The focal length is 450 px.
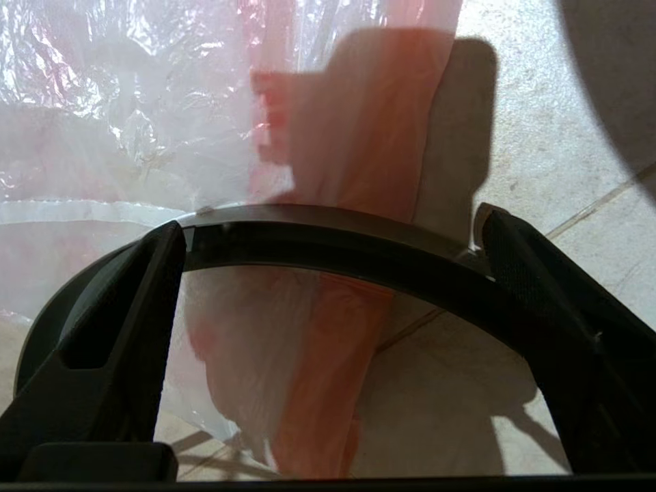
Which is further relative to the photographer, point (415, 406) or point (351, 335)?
point (415, 406)

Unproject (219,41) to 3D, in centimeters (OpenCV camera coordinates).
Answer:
(-3.9, -7.2, 15.4)

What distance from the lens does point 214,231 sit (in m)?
0.13

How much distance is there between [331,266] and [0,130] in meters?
0.15

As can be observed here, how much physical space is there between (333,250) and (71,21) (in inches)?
5.21

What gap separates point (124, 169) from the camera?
16.9 centimetres

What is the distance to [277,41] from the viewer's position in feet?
0.49

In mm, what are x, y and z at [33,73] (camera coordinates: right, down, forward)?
(-114, -67, 163)

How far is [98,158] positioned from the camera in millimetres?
169

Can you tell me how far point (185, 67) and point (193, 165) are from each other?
3.5 centimetres

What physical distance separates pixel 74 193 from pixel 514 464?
22.3cm

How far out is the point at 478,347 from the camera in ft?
0.59

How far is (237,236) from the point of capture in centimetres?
12.7

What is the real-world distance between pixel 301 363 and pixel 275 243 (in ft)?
0.17

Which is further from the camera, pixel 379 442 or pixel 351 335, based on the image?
pixel 379 442

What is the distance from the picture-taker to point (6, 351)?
0.751 feet

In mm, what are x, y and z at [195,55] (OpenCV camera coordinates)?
(-48, -68, 157)

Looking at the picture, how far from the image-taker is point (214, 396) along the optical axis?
16.9cm

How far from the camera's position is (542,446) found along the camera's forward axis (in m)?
0.20

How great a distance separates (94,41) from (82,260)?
0.289 feet

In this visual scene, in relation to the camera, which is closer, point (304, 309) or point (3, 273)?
point (304, 309)
